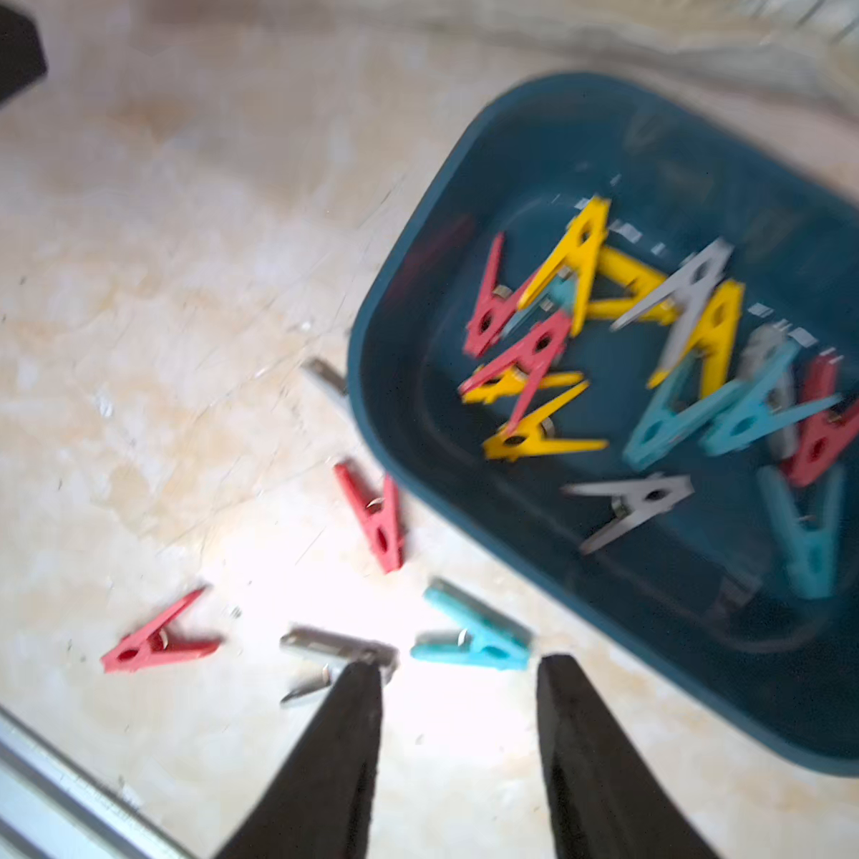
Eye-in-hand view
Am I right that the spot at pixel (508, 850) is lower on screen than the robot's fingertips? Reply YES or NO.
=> YES.
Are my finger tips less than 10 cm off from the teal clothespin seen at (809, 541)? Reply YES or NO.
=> NO.
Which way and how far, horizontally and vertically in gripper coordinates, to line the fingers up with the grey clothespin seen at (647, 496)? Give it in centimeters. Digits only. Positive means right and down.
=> (8.8, 4.0)
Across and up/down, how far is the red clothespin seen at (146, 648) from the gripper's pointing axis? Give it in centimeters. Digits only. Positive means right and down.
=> (-15.5, 11.3)
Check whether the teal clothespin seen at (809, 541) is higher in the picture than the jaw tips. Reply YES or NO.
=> YES.
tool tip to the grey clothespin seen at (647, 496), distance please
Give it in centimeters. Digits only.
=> 15.7
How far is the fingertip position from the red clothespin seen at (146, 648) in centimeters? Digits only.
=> 21.7
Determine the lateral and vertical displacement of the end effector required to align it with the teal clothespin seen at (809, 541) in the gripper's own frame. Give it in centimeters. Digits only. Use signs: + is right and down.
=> (15.6, 5.1)
